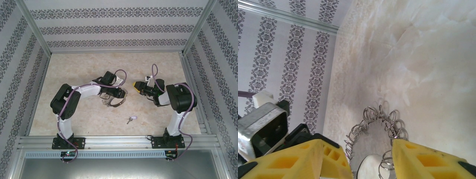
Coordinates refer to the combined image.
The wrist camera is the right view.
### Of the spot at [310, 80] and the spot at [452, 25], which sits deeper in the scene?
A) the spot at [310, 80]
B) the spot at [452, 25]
A)

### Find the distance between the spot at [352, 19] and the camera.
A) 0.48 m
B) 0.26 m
A)

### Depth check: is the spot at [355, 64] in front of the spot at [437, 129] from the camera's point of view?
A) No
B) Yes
A)

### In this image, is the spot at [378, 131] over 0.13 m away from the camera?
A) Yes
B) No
A)

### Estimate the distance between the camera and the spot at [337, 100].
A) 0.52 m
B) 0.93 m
A)

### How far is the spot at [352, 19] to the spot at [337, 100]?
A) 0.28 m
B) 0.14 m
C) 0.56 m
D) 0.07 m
A)

